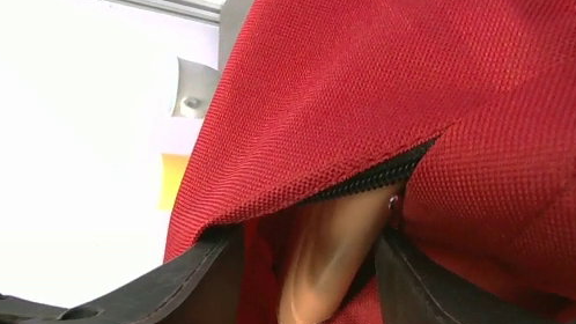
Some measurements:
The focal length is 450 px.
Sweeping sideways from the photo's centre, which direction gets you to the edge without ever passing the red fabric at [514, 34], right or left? left
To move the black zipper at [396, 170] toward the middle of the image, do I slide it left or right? left
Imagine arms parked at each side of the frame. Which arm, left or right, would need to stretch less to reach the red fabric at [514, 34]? right
